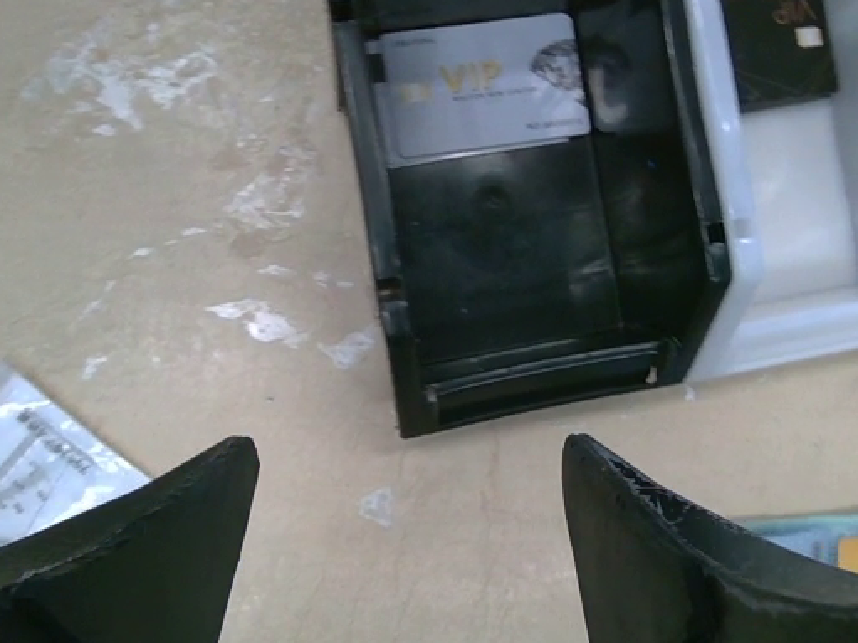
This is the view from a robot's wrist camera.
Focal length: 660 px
### Which word wrongly describes where the silver-grey card seen at 477,86 is relative to the dark card seen at 779,46, left or right?
right

### If a tool sweeps the dark card seen at 779,46 leftward in the camera image, does the dark card seen at 779,46 get closer to the silver-grey card seen at 477,86?
yes

